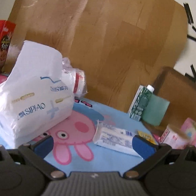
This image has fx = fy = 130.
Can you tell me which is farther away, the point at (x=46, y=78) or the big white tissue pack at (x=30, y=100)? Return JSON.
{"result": "point at (x=46, y=78)"}
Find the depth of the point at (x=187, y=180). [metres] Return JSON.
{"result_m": 0.040}
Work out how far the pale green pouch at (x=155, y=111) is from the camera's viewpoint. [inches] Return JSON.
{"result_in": 16.5}
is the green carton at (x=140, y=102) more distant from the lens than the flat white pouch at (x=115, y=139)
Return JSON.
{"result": true}
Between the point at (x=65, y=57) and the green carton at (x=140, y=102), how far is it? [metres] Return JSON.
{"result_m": 0.306}
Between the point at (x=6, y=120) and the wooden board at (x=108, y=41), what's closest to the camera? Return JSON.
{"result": "point at (x=6, y=120)"}
